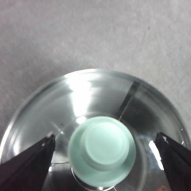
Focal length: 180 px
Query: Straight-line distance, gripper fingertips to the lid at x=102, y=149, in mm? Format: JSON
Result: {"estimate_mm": 16}
